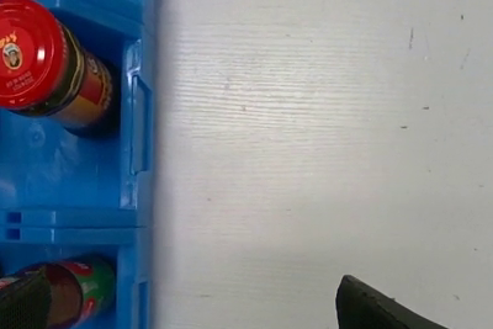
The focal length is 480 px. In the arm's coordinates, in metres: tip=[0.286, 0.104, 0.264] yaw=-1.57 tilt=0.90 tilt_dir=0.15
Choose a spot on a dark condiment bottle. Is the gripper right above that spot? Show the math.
Dark condiment bottle: pixel (24, 63)
Spot straight below the gripper: (261, 252)
Gap right in the image ≈ -0.128 m
Gap up in the image ≈ 0.115 m
Image right, in the arm's axes = (cos(yaw), sin(yaw)) = (cos(-1.57), sin(-1.57)) = (0.001, -1.000)
Image up, in the arm's axes = (-sin(yaw), cos(yaw)) = (1.000, 0.001)
Move = gap right × image right + gap up × image up = -0.128 × (0.001, -1.000) + 0.115 × (1.000, 0.001) = (0.115, 0.128) m
Target = tip + move = (0.286, 0.104) + (0.115, 0.128) = (0.401, 0.232) m
Length of the move = √(0.115² + 0.128²) = 0.172 m
Lined up (within 0.02 m)? 0.172 ≥ 0.02, so no
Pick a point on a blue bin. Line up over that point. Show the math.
Blue bin: pixel (48, 194)
Spot straight below the gripper: (261, 252)
Gap right in the image ≈ -0.189 m
Gap up in the image ≈ 0.050 m
Image right, in the arm's axes = (cos(yaw), sin(yaw)) = (cos(-1.57), sin(-1.57)) = (0.001, -1.000)
Image up, in the arm's axes = (-sin(yaw), cos(yaw)) = (1.000, 0.001)
Move = gap right × image right + gap up × image up = -0.189 × (0.001, -1.000) + 0.050 × (1.000, 0.001) = (0.050, 0.189) m
Target = tip + move = (0.286, 0.104) + (0.050, 0.189) = (0.336, 0.293) m
Length of the move = √(0.050² + 0.189²) = 0.196 m
Already lined up (within 0.02 m)? 0.196 ≥ 0.02, so no
